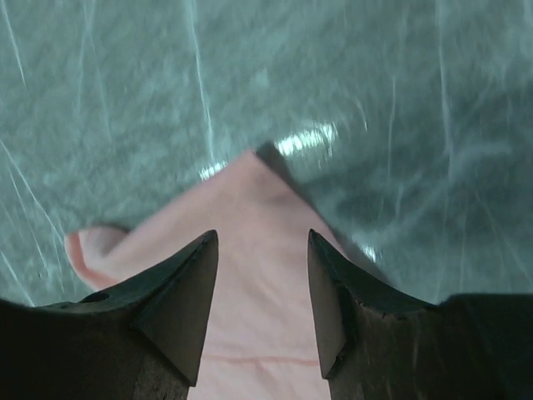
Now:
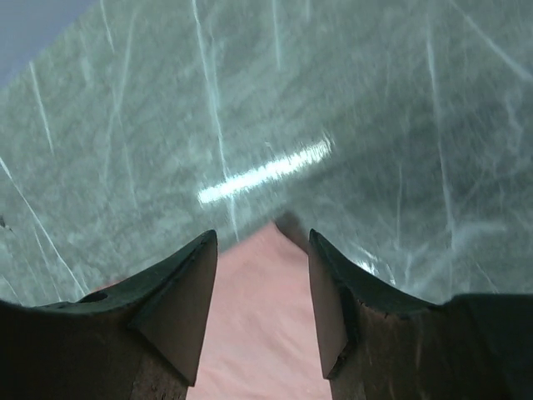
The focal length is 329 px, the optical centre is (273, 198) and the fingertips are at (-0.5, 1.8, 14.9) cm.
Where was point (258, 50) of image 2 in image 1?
out of view
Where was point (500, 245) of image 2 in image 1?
[503, 170]
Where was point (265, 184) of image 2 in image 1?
[245, 109]
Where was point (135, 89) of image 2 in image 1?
[106, 5]
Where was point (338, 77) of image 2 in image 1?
out of view
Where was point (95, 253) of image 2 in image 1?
[71, 195]
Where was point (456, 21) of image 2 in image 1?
out of view
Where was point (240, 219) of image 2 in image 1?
[218, 149]
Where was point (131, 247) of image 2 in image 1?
[106, 187]
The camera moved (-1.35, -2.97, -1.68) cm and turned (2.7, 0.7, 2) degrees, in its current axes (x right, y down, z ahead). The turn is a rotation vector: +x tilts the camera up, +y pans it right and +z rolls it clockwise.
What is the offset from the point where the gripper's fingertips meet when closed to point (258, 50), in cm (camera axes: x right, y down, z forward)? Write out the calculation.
Same point in image 1: out of view, so can't triangulate
Depth ≈ 16.7 cm
Right of the camera = (x - centre x) * depth / focal length = (258 - 273) * 16.7 / 329 = -0.8 cm
Down from the camera = (y - centre y) * depth / focal length = (50 - 198) * 16.7 / 329 = -7.5 cm
Offset = (right, down, depth) - fingertips = (-0.8, -7.5, 16.7) - (-0.5, 1.8, 14.9) = (-0.3, -9.3, 1.8) cm
Between the fingers? no
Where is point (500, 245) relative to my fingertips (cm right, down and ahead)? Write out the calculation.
Same point in image 1: (503, 170)
Lens distortion: small
Corrected for the turn = (503, 170) rotated by (-2.7, -0.7, -2) degrees = (495, 178)
Parallax in y = 178 - 245 = -67 px
Pixels from centre = 178 - 198 = -20 px
Depth = (focal length * move down - pixels from centre * move ahead) / parallax = (329 * (-2.97) - (-20) * (-1.68)) / (-67) = (-977.13 - 33.6) / (-67) = -1010.73 / (-67) = 15.1 cm
Right of the camera ≈ 10.6 cm
Down from the camera ≈ 2.2 cm
Offset = (right, down, depth) - fingertips = (10.6, 2.2, 15.1) - (-0.5, 1.8, 14.9) = (11.1, 0.4, 0.2) cm
Between the fingers? no
